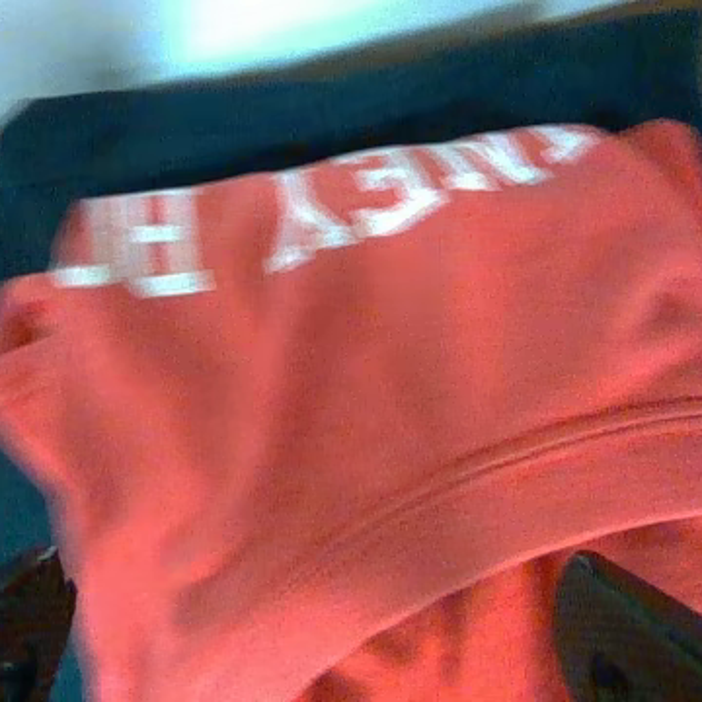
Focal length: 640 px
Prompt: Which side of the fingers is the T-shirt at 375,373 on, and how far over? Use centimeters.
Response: 1.6 cm to the right

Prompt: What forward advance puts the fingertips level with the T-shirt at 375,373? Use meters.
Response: ~0.069 m

